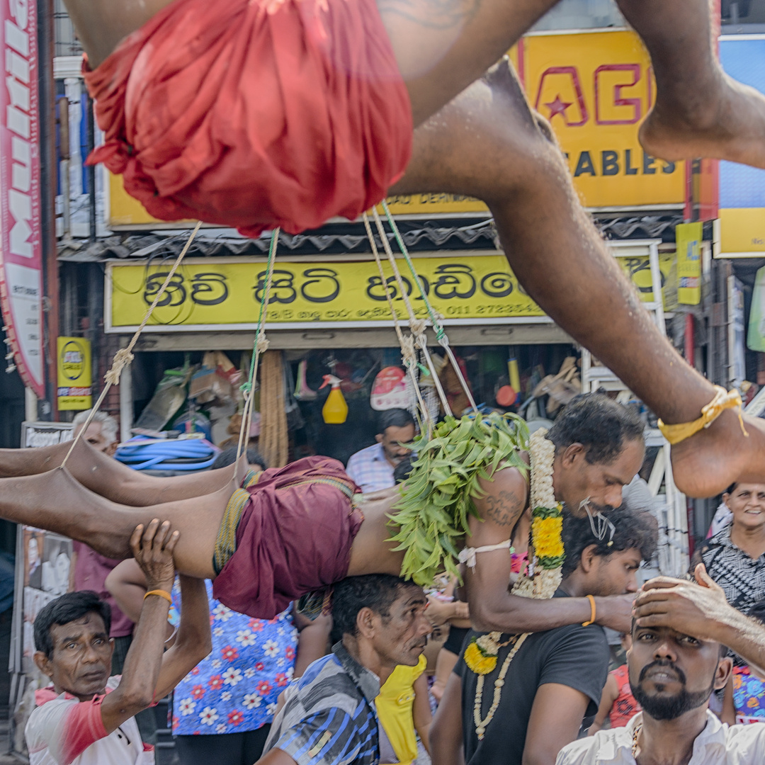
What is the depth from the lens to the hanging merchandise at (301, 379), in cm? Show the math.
Edges: (306, 359), (300, 400)
Physical span across the view ≈ 31.1 cm
Apparent span = √((306 − 300)² + (400 − 359)²) = 41 px
Focal length ≈ 910 px
Depth = focal length × physical span / apparent span = 910 × 31.1 / 41 = 690.3 cm
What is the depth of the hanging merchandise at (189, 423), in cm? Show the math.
Edges: (171, 425), (211, 436)
Physical span across the view ≈ 30.9 cm
Apparent span = √((211 − 171)² + (436 − 425)²) = 41 px
Depth = focal length × physical span / apparent span = 910 × 30.9 / 41 = 685.8 cm
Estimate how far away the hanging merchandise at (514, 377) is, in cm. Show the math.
Edges: (512, 358), (516, 392)
Physical span across the view ≈ 26.2 cm
Apparent span = √((516 − 512)² + (392 − 358)²) = 34 px
Depth = focal length × physical span / apparent span = 910 × 26.2 / 34 = 701.2 cm
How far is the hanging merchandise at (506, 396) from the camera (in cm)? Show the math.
Edges: (495, 396), (518, 396)
Physical span across the view ≈ 17.5 cm
Apparent span = 518 − 495 = 23 px
Depth = focal length × physical span / apparent span = 910 × 17.5 / 23 = 692.4 cm
